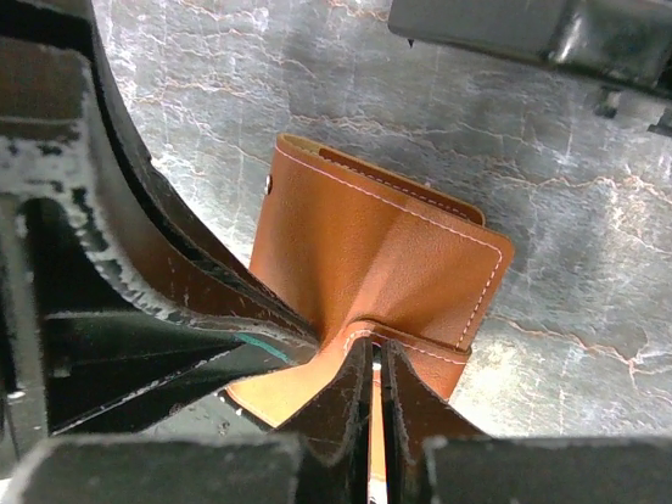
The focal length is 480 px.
The along-axis distance from the fingertips to the card holder near (373, 262) works out to nineteen millimetres.
